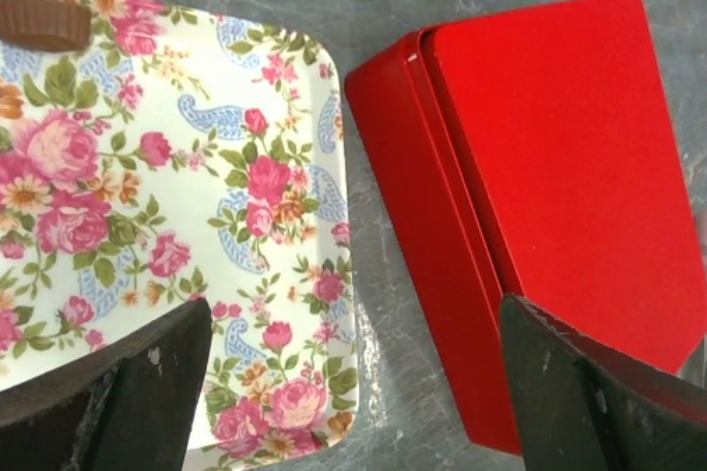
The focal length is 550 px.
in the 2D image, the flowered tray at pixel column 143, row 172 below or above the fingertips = above
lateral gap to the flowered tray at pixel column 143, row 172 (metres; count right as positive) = -0.097
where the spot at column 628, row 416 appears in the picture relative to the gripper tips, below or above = below
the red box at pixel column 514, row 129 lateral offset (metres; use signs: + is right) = 0.083
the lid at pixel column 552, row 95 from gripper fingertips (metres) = 0.216
